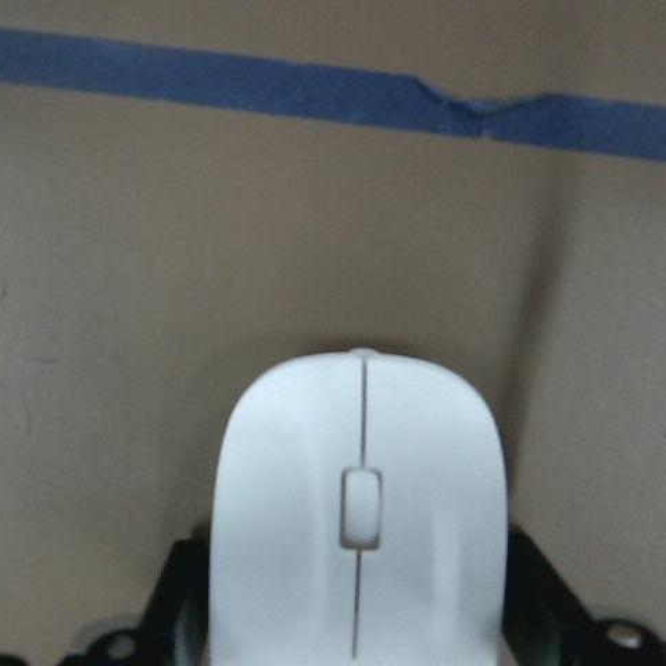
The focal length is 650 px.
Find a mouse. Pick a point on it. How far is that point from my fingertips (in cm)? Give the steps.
Where the fingertips would meet: pixel (347, 565), depth ≈ 16.0 cm
Mouse: pixel (360, 519), depth ≈ 12.7 cm
Forward = object depth − fingertip depth = 12.7 − 16.0 = -3.3 cm
Right of the fingertips ≈ 0.0 cm
Down from the fingertips ≈ -2.1 cm
Total distance = √(forward² + right² + down²) = √((-3.3)² + 0.0² + (-2.1)²) = 3.9 cm
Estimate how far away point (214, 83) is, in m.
0.124
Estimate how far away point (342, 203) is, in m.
0.129
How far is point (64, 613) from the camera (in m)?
0.157
